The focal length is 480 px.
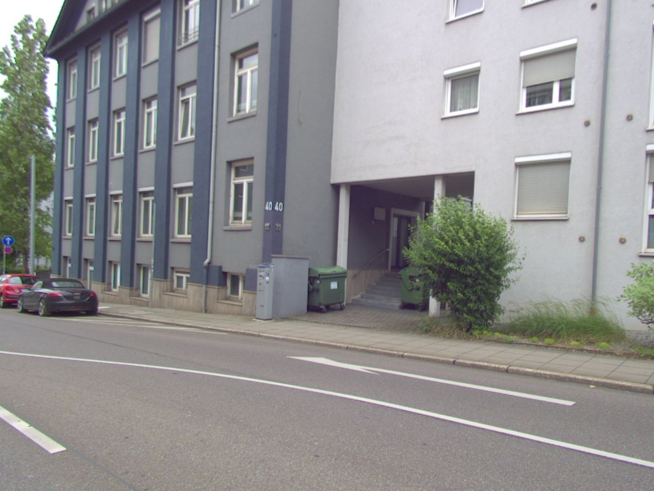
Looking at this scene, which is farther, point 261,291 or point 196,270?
point 196,270

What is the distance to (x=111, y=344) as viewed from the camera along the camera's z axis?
34.1 feet

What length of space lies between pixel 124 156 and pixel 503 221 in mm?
18313

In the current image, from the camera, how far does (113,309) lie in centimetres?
2004

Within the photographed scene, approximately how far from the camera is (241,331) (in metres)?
12.5

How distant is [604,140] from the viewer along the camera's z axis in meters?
11.0

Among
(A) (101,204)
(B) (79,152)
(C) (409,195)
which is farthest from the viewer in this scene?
(B) (79,152)

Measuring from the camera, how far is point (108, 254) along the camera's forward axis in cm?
2348

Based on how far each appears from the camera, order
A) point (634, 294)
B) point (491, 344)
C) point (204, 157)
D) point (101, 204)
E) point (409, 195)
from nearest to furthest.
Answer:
point (634, 294) → point (491, 344) → point (204, 157) → point (409, 195) → point (101, 204)

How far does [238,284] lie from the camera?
17.2 m

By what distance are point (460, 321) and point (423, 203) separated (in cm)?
1179

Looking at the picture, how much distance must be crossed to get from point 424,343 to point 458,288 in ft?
4.60

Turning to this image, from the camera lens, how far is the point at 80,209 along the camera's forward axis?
25.7 m

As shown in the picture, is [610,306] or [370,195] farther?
[370,195]

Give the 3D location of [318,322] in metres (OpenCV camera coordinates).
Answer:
(-0.24, 2.15, 13.62)

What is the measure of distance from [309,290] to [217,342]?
16.1 feet

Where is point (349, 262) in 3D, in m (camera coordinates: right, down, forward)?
(0.87, 0.62, 18.01)

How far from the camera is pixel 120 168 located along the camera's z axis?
75.2 feet

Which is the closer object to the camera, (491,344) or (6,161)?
(491,344)

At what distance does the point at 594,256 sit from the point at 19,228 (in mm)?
43791

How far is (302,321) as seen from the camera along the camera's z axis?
14069 millimetres

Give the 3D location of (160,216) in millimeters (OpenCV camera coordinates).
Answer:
(-6812, -1116, 19868)

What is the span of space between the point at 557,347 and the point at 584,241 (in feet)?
11.1
